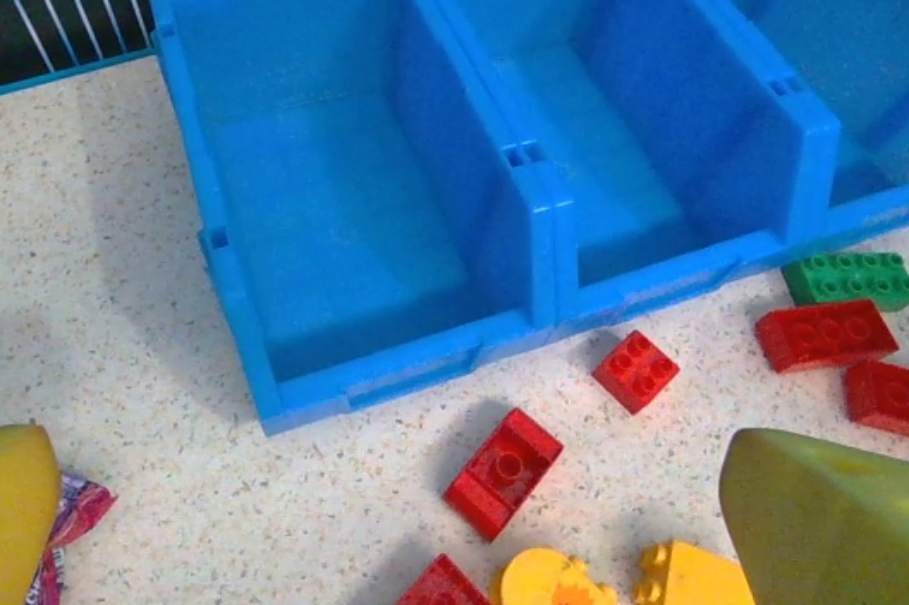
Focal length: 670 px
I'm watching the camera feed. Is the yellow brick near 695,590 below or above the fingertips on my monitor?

Below

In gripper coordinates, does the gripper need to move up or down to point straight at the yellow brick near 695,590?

Down

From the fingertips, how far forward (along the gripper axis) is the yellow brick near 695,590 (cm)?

12.3 cm

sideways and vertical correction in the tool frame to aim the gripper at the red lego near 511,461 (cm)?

6.4 cm right and 19.0 cm down

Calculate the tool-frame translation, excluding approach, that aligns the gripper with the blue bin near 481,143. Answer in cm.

4.7 cm right and 4.7 cm down

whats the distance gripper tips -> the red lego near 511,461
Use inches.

10.6 in

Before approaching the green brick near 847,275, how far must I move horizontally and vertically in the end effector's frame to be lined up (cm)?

27.6 cm right and 13.8 cm down

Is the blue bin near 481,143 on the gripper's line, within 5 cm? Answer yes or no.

No

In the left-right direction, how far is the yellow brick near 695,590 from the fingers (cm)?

13.8 cm right

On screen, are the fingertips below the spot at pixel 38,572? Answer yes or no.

No

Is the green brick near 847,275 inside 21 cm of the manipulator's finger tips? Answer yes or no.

No

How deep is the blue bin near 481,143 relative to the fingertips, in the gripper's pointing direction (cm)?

25.1 cm

